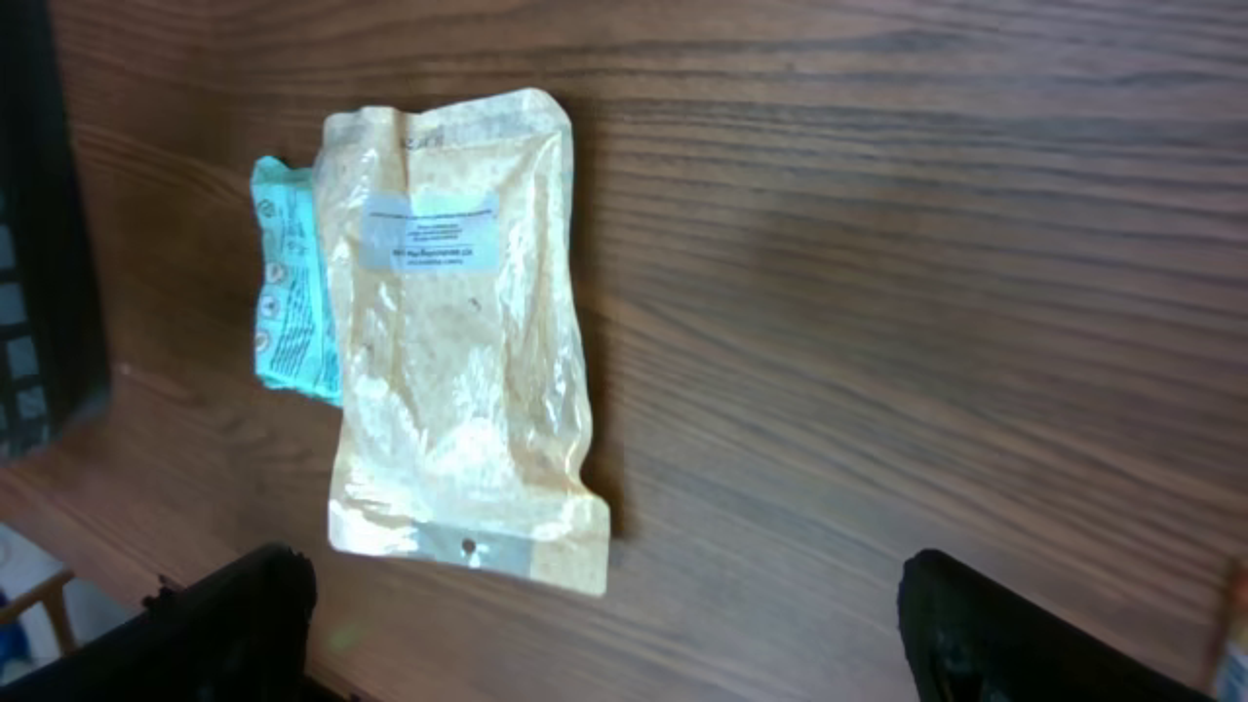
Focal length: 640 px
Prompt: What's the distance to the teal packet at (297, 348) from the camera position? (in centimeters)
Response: 33.2 centimeters

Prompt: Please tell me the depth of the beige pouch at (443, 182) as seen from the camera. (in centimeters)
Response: 27.6 centimeters

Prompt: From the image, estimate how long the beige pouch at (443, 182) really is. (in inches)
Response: 8.8 inches

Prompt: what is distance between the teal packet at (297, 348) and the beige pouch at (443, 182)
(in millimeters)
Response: 130 millimeters

